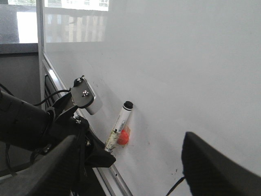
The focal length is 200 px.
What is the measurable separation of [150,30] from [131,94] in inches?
4.04

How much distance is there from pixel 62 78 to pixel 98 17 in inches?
12.45

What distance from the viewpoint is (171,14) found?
22.2cm

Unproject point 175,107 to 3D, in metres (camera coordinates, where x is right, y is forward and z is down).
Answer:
(0.051, 0.236, 0.017)

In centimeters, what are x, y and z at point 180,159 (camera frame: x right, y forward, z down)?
(5.8, 24.2, 7.9)

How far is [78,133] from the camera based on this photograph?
28.4 cm

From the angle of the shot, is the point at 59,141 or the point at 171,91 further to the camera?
the point at 59,141

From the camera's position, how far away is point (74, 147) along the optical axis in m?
0.101

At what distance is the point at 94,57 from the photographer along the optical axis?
1.334 ft

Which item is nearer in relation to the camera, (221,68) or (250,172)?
(250,172)

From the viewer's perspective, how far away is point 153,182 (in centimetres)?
29.7

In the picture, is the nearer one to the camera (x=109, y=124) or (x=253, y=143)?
(x=253, y=143)

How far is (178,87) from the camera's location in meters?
0.226

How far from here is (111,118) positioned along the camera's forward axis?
0.380 meters

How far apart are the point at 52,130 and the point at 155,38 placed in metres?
0.176

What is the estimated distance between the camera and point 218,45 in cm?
18.0

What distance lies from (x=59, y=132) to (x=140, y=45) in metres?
0.160
